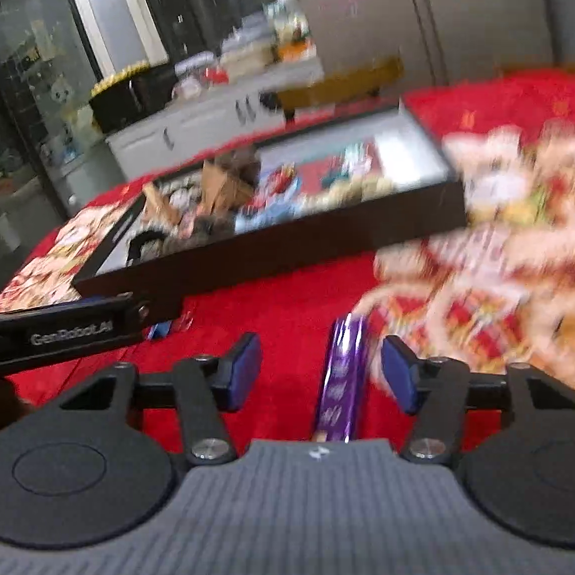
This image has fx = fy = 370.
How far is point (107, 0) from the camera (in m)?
1.74
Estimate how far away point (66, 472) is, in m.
0.04
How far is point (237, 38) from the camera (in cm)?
164.0
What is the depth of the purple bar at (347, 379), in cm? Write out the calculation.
Real span ≈ 1.8 cm
Edge pixels: (323, 375), (364, 382)
Span in the image = sqrt((364 - 323)^2 + (382 - 375)^2) = 42 px
Distance = focal length * real span / span in the image = 370 * 1.8 / 42 = 15.9 cm
